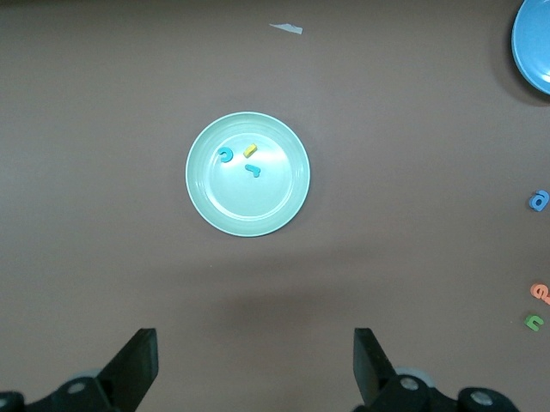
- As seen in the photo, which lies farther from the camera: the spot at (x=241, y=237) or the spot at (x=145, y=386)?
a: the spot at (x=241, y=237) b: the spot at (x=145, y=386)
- a: the spot at (x=241, y=237)
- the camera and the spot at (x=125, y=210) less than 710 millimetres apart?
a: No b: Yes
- b: Yes
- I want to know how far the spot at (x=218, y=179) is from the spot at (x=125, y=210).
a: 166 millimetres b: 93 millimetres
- a: 166 millimetres
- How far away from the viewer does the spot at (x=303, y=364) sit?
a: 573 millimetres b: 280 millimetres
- a: 573 millimetres
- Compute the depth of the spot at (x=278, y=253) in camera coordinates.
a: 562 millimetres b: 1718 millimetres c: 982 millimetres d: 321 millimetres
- a: 562 millimetres
